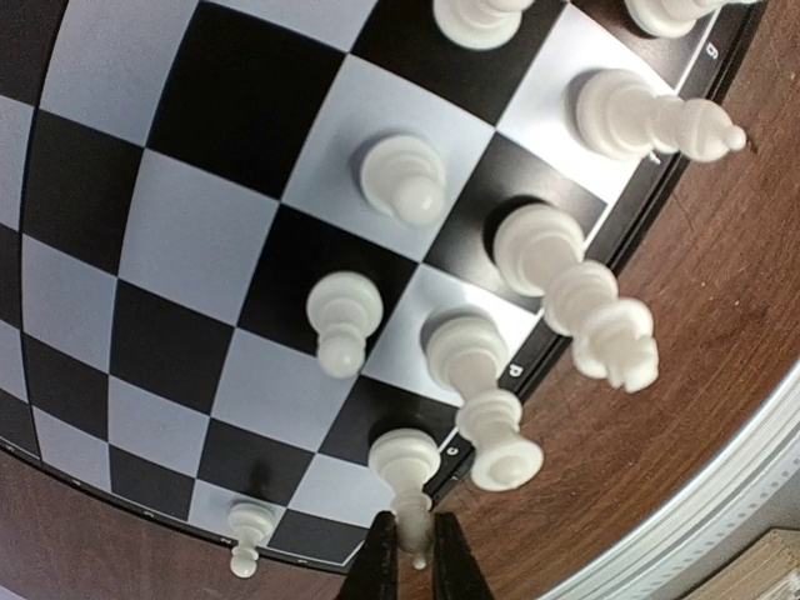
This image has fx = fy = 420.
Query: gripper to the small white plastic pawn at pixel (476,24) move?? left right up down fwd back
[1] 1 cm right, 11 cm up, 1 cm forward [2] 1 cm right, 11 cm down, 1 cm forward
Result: [1]
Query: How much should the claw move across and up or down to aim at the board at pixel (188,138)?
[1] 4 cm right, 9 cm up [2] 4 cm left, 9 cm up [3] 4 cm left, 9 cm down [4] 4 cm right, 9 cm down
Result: [2]
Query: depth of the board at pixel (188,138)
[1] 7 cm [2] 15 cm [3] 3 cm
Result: [1]
